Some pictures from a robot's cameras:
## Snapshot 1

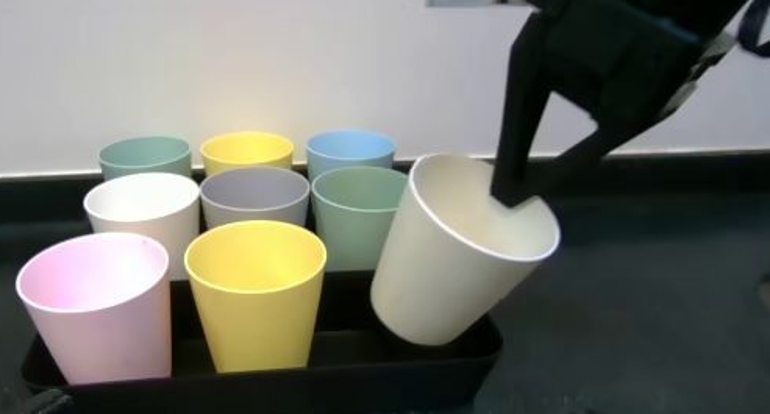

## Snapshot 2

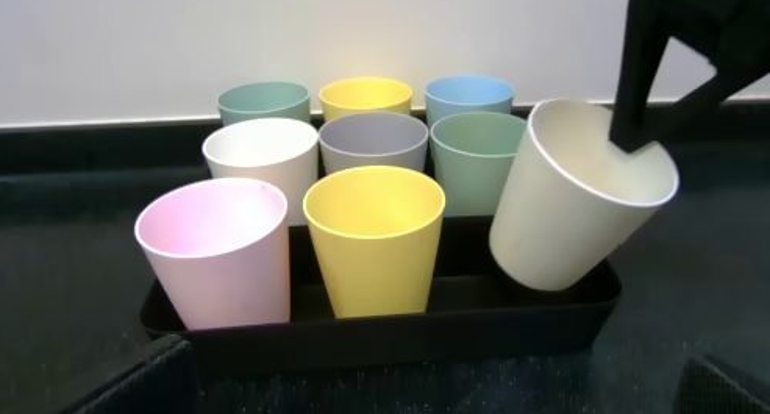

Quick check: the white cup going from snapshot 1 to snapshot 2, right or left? Right
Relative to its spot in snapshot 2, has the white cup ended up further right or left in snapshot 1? Left
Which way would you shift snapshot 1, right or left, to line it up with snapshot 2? Right
